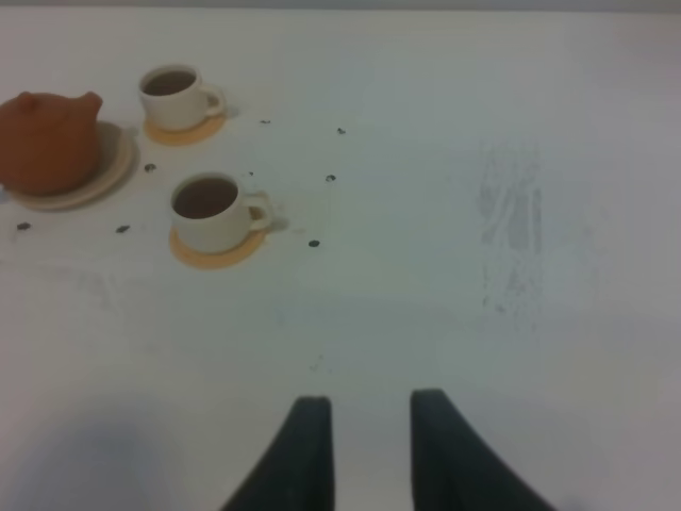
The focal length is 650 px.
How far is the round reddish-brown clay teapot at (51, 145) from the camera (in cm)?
51.4
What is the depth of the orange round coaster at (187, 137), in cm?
57.9
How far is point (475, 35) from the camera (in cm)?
65.1
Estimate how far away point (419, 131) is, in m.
0.558
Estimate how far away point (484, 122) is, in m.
0.559
